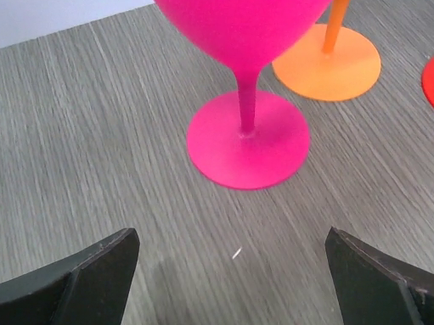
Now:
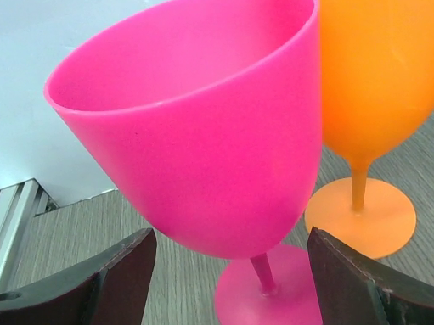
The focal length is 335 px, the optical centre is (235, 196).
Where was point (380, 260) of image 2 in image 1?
[350, 100]
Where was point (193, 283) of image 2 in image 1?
[158, 134]
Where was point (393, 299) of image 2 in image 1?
on the gripper
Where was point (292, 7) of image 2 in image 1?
out of view
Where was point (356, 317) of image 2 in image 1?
on the gripper
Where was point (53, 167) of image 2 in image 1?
out of view
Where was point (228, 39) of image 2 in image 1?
out of view
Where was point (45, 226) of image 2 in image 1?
out of view
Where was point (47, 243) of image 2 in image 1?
out of view
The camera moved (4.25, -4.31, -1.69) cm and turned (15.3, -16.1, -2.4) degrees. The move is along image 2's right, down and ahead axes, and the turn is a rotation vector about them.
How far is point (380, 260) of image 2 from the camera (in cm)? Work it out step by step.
Match in image 1: (350, 100)
Lens distortion: small
Corrected for the turn = (350, 100) rotated by (-15.3, 16.1, 2.4) degrees = (465, 193)
Disparity in x = 465 - 380 = 85 px
Pixels from centre = 465 - 235 = 230 px
Depth = (focal length * move right - pixels from centre * move ahead) / disparity = (335 * 4.25 - 230 * (-1.69)) / 85 = (1423.75 - (-388.7)) / 85 = 1812.45 / 85 = 21.3 cm
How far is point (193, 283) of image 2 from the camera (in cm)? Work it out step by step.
Match in image 1: (158, 134)
Lens distortion: small
Corrected for the turn = (158, 134) rotated by (-15.3, 16.1, 2.4) degrees = (255, 224)
Disparity in x = 255 - 193 = 62 px
Pixels from centre = 255 - 235 = 20 px
Depth = (focal length * move right - pixels from centre * move ahead) / disparity = (335 * 4.25 - 20 * (-1.69)) / 62 = (1423.75 - (-33.8)) / 62 = 1457.55 / 62 = 23.5 cm
